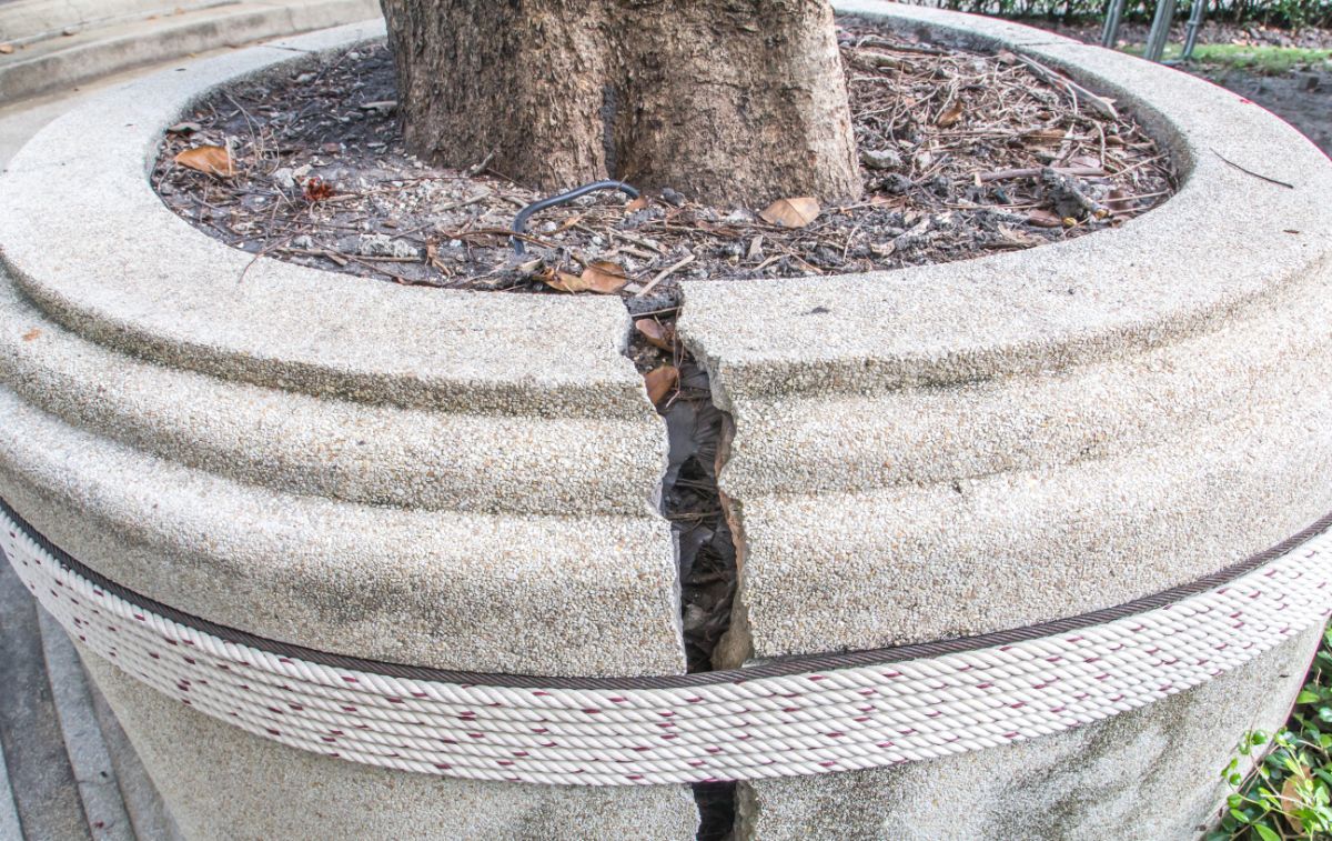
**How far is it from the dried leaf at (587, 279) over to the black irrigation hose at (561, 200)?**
0.17 m.

